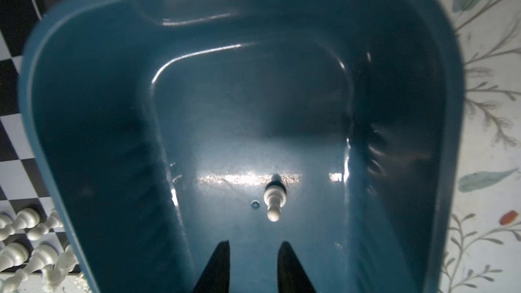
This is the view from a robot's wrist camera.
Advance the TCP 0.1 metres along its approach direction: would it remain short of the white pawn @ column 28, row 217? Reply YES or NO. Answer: NO
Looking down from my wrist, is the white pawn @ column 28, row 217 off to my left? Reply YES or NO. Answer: YES
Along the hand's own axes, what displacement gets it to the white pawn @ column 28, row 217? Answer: left: 0.181 metres, down: 0.046 metres, forward: 0.063 metres
